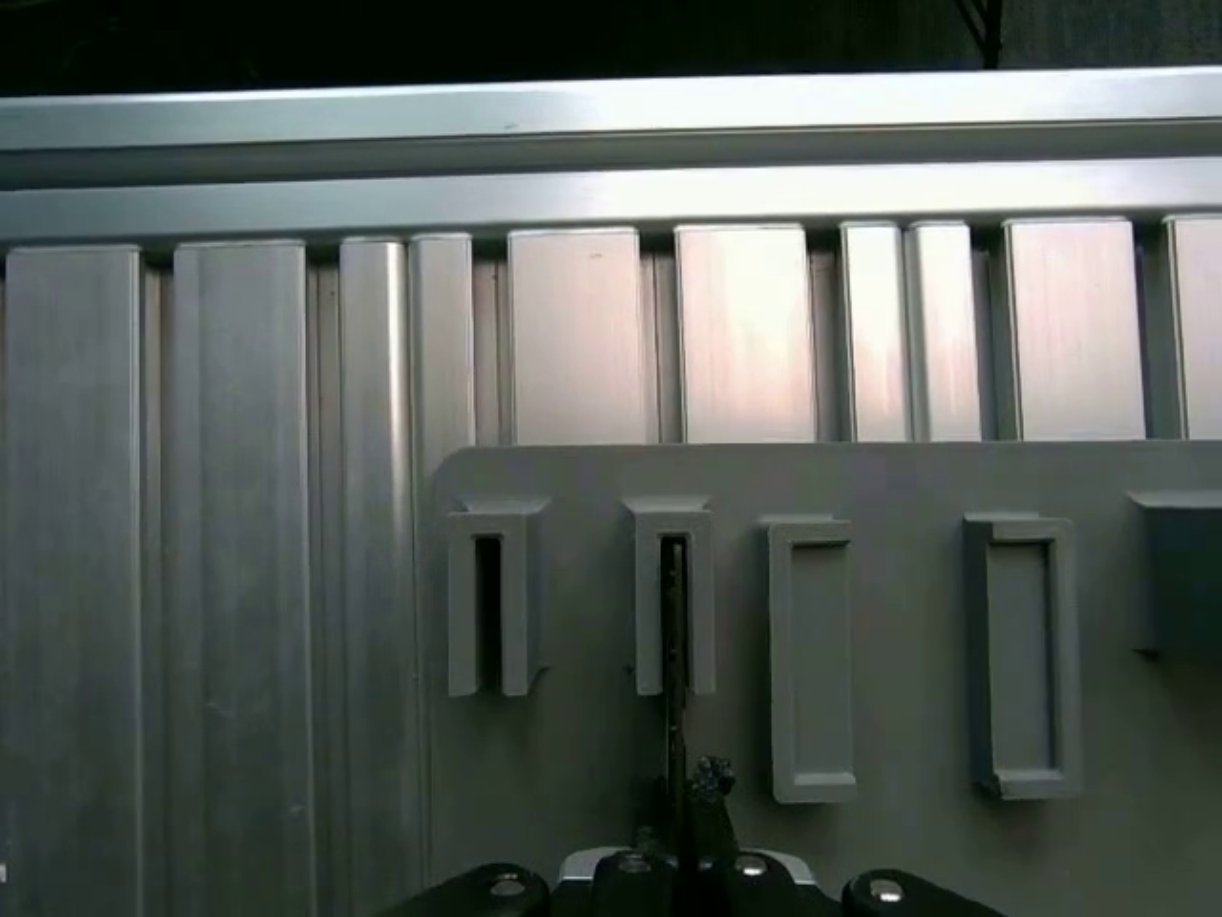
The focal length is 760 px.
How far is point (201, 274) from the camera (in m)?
0.176
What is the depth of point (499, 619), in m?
0.156
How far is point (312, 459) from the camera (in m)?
0.176
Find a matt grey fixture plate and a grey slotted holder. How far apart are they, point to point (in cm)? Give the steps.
Matt grey fixture plate: pixel (898, 841), depth ≈ 16.8 cm
Grey slotted holder: pixel (673, 522), depth ≈ 15.1 cm
Offset in the image plane ≈ 8.9 cm
Depth offset = 16.8 - 15.1 = 1.7 cm
Straight-line distance = √(offset in the image plane² + depth offset²) = √(8.9² + 1.7²) = 9.1 cm
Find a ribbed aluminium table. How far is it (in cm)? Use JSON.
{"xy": [575, 325], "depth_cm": 17.7}
